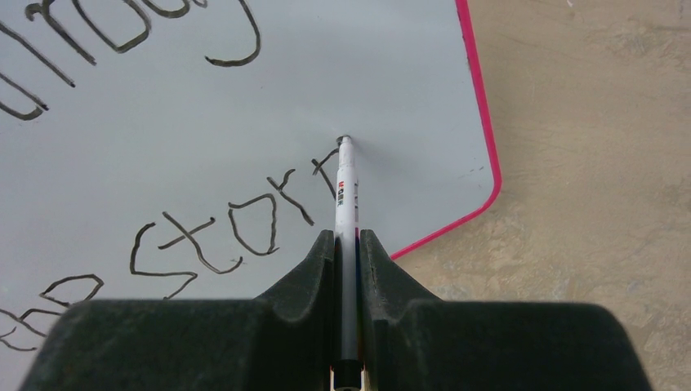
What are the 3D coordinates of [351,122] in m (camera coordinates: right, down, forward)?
(0.003, -0.040, 0.193)

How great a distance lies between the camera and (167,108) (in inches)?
6.56

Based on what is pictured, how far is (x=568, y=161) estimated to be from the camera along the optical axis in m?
0.29

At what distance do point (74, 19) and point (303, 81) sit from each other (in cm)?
9.3

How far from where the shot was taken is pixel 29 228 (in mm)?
184

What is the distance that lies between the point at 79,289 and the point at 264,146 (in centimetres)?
14.5

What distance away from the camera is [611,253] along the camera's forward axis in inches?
10.49

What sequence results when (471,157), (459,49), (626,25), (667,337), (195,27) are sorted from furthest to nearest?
(626,25), (667,337), (471,157), (459,49), (195,27)

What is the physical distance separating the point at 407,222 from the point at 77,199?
0.631ft

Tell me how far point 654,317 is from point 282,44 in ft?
1.03

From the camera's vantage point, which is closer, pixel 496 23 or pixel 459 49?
pixel 459 49

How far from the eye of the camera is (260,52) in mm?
163

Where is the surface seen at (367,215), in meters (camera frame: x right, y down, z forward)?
(0.015, 0.014, 0.236)

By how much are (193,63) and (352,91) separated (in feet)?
0.25

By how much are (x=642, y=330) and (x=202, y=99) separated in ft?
1.09

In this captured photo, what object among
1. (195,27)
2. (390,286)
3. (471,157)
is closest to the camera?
(390,286)

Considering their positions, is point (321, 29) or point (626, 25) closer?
point (321, 29)

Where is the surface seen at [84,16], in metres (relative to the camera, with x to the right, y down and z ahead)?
(-0.102, -0.070, 0.140)

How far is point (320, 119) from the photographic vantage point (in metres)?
0.19

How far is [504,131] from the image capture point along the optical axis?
0.30 m

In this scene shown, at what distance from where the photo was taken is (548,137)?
0.958 ft

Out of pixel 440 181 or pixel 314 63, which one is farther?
pixel 440 181

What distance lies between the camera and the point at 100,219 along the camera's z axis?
0.624 ft
